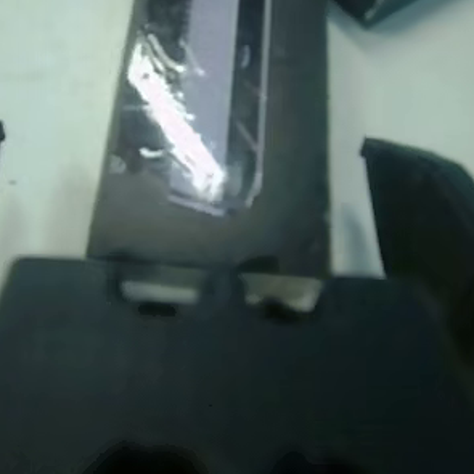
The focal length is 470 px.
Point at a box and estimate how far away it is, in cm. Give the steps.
Position in the image: (214, 172)
Edges: (120, 85), (327, 92)
Apparent size = sqrt((327 - 120)**2 + (92 - 85)**2) = 207 px
Actual size ~ 5.2 cm
Distance from the camera = focal length * actual size / apparent size = 470 * 5.2 / 207 = 11.8 cm
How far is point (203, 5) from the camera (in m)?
0.129
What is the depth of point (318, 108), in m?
0.116
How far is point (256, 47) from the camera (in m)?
0.123
